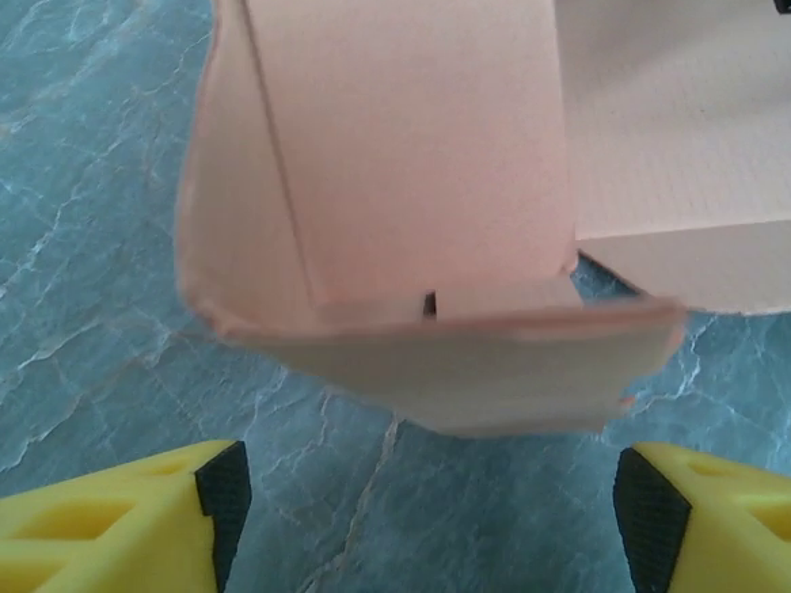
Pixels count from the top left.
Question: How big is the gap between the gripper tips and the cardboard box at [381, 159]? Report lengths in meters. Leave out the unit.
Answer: 0.055

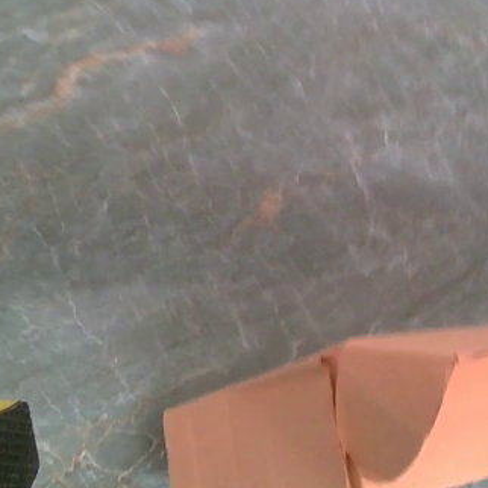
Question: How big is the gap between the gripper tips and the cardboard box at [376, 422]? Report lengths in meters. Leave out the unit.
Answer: 0.054

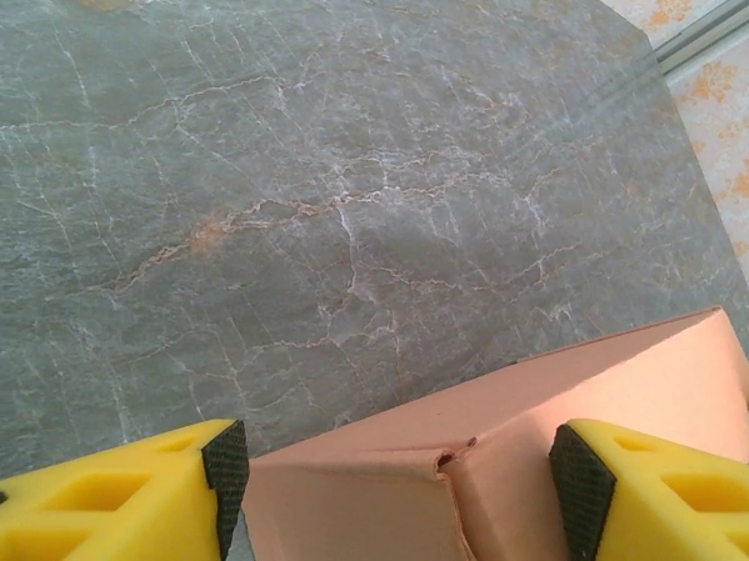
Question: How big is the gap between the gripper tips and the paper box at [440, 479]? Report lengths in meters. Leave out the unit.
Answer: 0.013

